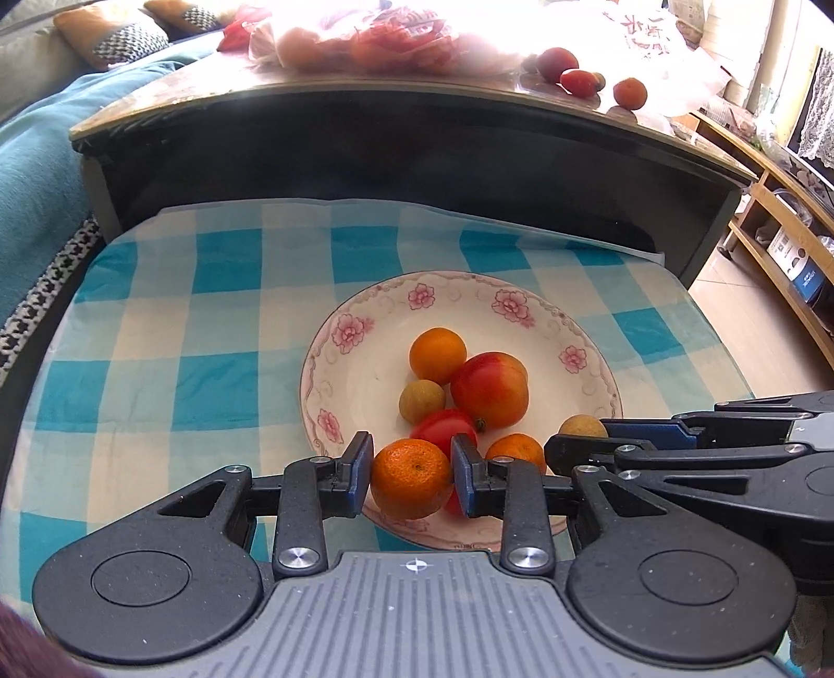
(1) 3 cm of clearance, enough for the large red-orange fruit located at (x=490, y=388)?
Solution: no
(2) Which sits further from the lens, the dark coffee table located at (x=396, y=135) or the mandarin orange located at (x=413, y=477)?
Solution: dark coffee table
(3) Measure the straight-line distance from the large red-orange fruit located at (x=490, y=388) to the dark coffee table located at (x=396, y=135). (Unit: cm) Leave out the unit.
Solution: 19.3
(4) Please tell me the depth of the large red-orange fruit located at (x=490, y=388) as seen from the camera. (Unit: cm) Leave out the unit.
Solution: 19.9
